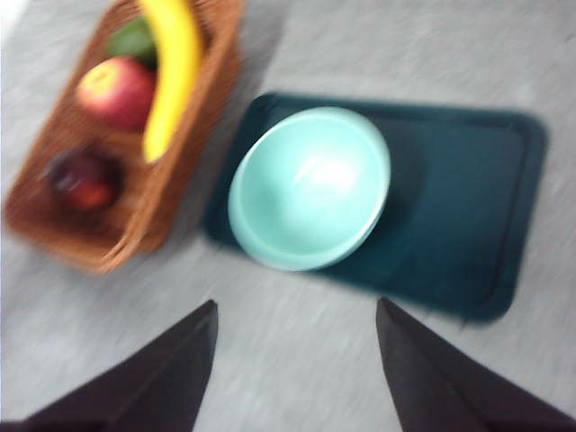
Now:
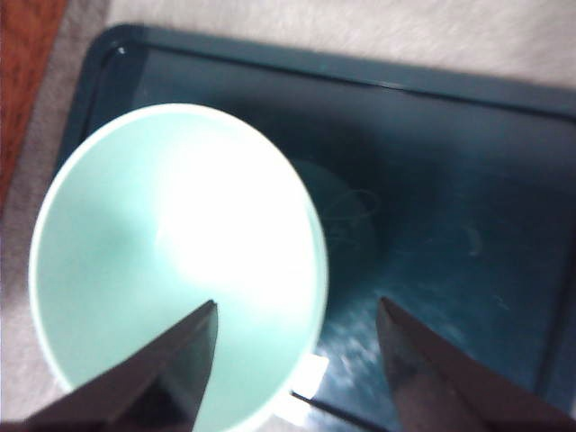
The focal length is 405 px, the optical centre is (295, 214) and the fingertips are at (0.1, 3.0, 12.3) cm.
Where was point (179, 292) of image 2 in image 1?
[302, 211]
